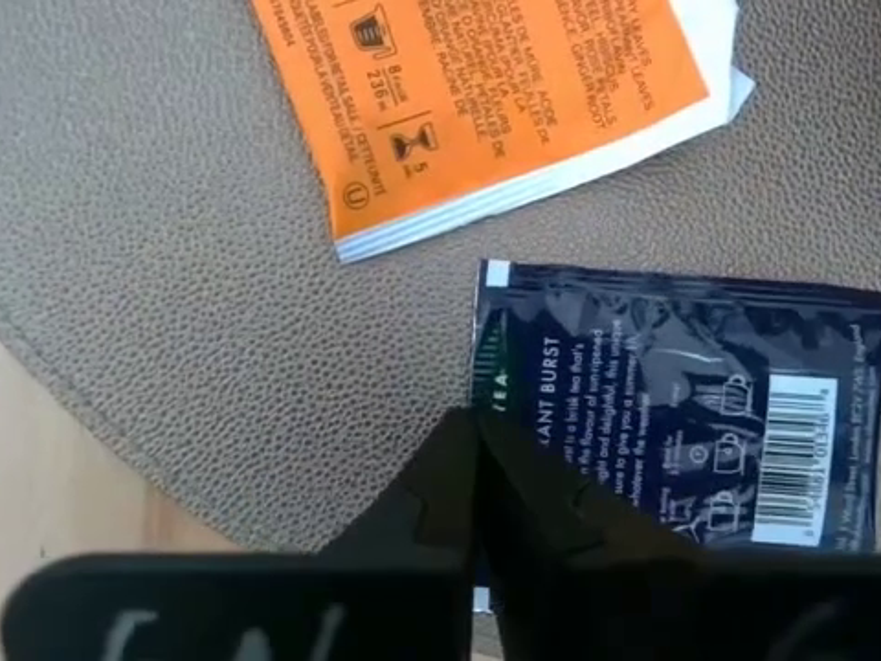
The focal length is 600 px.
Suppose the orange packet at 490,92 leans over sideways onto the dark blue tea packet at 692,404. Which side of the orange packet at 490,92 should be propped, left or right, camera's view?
Right.
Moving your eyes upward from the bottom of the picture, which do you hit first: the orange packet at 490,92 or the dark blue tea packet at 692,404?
The dark blue tea packet.
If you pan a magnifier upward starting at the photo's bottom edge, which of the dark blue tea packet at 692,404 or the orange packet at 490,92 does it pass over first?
The dark blue tea packet.
